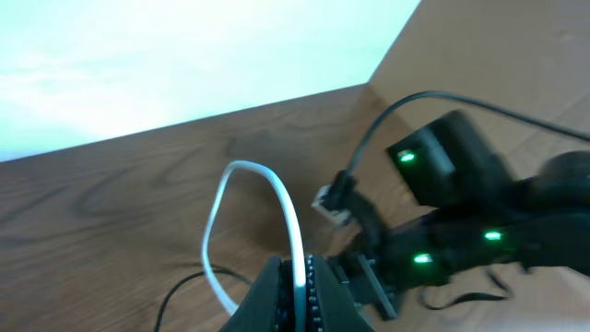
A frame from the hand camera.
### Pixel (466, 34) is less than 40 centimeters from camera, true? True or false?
false

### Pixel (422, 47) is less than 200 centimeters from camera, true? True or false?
true

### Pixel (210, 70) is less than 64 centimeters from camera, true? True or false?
true

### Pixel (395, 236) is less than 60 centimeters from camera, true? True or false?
true

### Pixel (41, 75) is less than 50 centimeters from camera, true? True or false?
true

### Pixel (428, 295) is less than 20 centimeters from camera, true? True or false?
false

